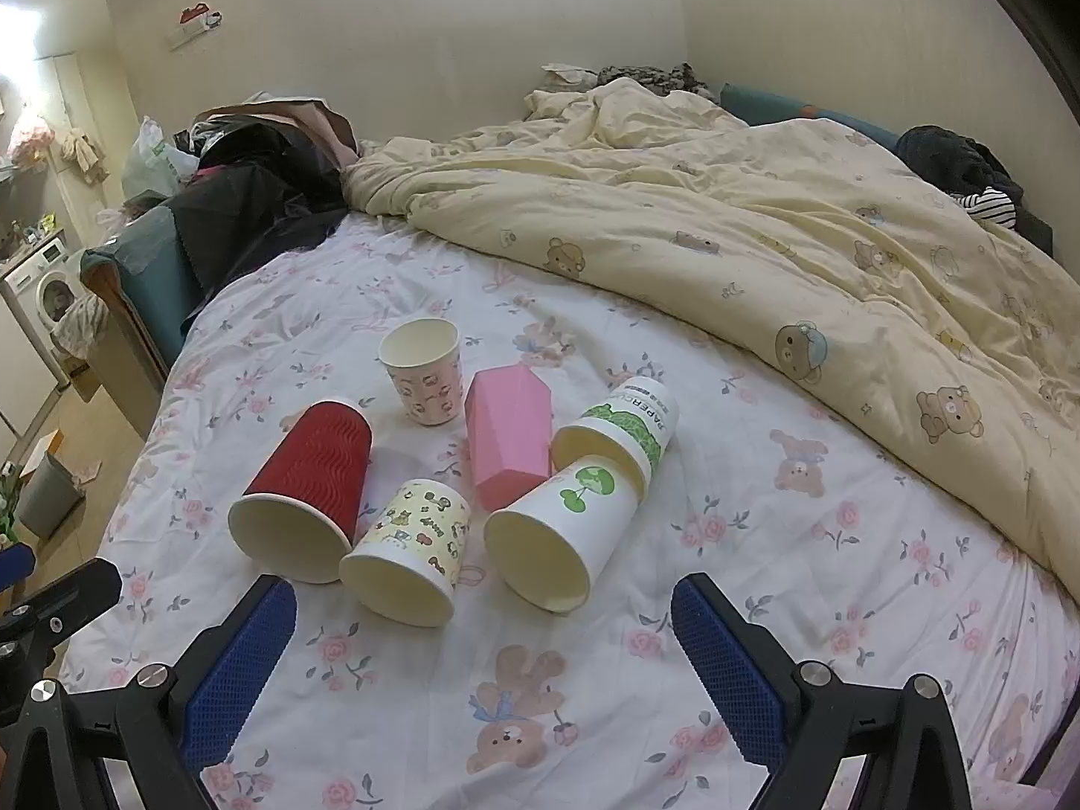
1. the spot where the cartoon-print cup @ x=404, y=569 is: what camera-relative move (left/right, up/down, forward/back) gets the red cup @ x=292, y=522 there?
76 millimeters to the right, 17 millimeters down, 32 millimeters back
2. The cartoon-print cup @ x=404, y=569 wider than 24 millimeters?
yes
